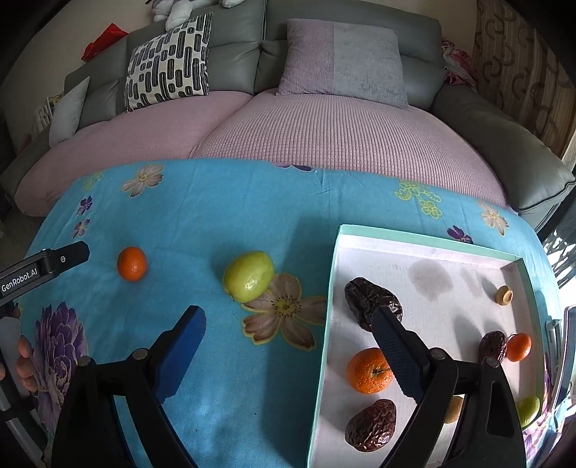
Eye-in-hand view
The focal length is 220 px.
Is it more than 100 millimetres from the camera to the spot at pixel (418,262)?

yes

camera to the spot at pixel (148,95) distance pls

552 millimetres

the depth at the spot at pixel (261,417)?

134 millimetres

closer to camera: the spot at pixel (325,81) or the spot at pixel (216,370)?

the spot at pixel (216,370)

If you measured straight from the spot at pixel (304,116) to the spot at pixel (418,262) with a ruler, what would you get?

382 millimetres

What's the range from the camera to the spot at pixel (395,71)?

455 millimetres

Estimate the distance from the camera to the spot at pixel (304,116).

421 millimetres

